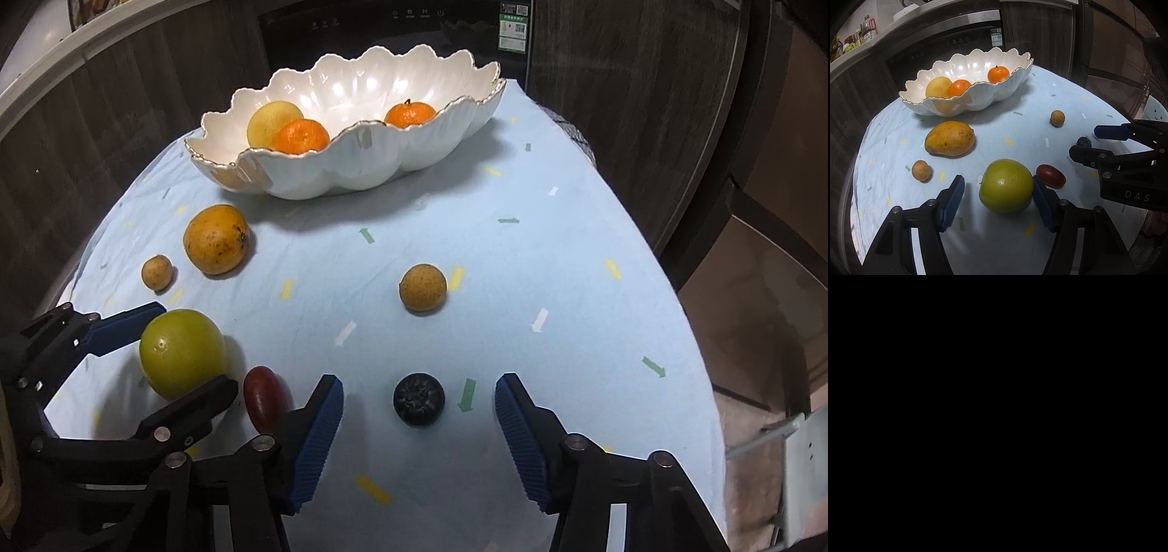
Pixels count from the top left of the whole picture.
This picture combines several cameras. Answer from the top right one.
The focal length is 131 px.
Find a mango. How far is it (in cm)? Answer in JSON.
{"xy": [949, 138], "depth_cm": 14.5}
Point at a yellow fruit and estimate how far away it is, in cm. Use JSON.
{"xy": [938, 88], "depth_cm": 20.4}
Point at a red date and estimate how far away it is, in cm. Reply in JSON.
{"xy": [1051, 176], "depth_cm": 11.7}
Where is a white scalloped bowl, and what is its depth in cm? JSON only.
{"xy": [999, 93], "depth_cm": 17.6}
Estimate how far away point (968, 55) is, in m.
0.317
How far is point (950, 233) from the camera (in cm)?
10.1
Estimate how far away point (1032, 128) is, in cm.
17.9
